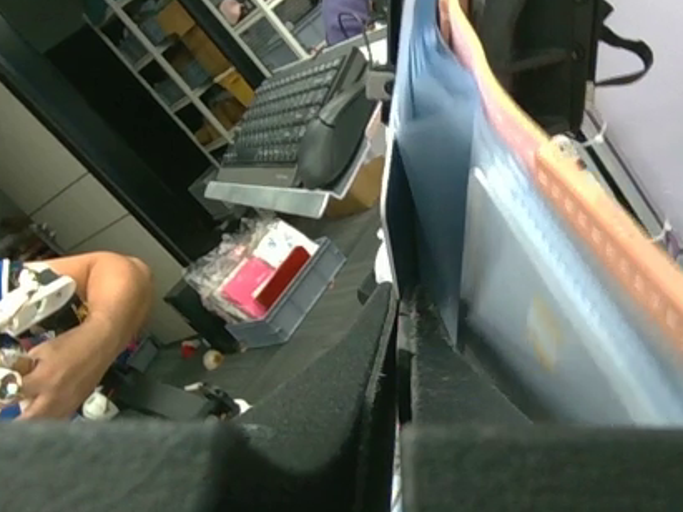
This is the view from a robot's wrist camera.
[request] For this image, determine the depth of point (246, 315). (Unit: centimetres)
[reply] 381.6cm
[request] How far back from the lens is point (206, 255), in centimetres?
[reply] 428.9cm
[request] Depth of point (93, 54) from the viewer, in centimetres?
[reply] 442.4cm
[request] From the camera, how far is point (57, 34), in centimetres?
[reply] 429.7cm
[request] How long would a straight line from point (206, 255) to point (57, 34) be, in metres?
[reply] 1.551m
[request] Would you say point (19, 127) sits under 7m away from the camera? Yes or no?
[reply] Yes
